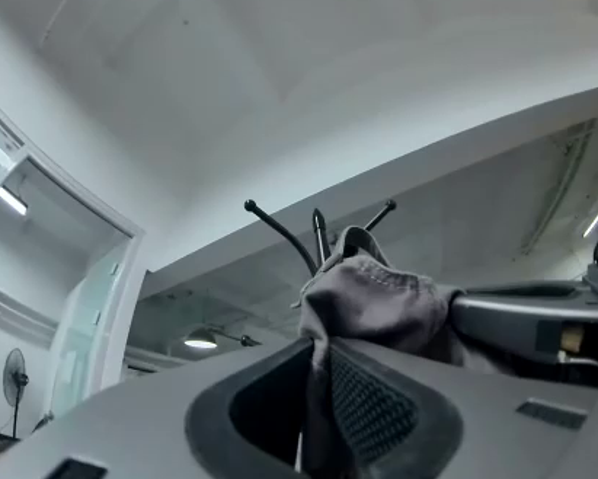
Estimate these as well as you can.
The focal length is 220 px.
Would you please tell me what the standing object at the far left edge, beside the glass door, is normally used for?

Moving air to cool people

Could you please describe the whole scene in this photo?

The camera looks up from a low angle inside a room with a pale ceiling and a wide beam. In front, a dark grey cloth item hangs among grey and black equipment, with black ball-tipped prongs rising behind it. A lit lamp is visible in the background, and a fan and a glass door are on the left.

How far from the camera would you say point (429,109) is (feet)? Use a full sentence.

The range from the camera to point (429,109) is 3.0 ft.

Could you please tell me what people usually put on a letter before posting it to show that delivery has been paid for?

A postage stamp

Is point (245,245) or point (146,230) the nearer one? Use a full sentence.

Of point (146,230) and point (245,245), the one nearer the lens is point (245,245).

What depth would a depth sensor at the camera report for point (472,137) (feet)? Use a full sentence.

The camera sees point (472,137) at a depth of 2.4 ft.

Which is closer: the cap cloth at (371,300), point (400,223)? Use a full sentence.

Between the cap cloth at (371,300) and point (400,223), the one more in the foreground is the cap cloth at (371,300).

